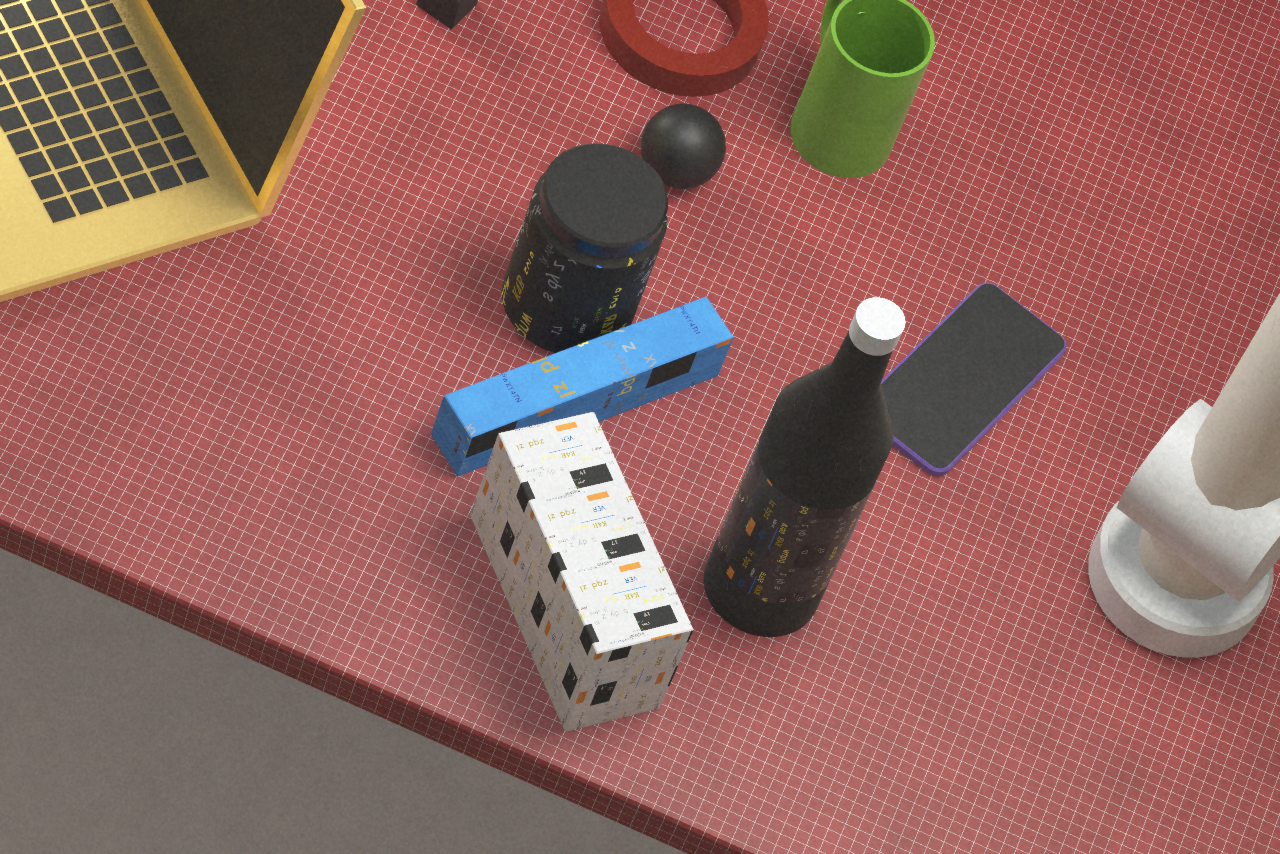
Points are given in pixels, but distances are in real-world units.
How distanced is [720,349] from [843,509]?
0.738 feet

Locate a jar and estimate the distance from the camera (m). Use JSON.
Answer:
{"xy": [585, 246], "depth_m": 3.287}

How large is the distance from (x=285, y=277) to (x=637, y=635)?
0.38 meters

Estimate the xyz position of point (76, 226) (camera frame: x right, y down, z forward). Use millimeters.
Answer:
(-360, -128, 3343)

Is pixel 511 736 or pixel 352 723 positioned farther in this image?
pixel 352 723

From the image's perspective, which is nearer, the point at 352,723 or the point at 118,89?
the point at 118,89

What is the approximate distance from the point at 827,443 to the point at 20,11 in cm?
65.9

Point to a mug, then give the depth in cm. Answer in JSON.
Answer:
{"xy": [861, 84], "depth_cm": 343.5}

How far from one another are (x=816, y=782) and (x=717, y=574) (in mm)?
146

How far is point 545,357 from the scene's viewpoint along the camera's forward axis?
10.903 ft

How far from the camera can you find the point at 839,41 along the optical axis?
11.464 feet

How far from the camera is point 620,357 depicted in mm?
3336

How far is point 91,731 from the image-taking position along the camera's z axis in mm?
4028

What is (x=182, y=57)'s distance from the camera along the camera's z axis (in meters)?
3.42

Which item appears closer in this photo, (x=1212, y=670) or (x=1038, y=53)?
(x=1212, y=670)

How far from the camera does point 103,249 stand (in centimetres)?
333.8

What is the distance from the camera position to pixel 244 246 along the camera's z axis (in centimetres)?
337.8

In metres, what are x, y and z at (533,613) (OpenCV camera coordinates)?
(-0.066, 0.115, 3.233)

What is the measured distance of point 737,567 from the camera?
325.5cm
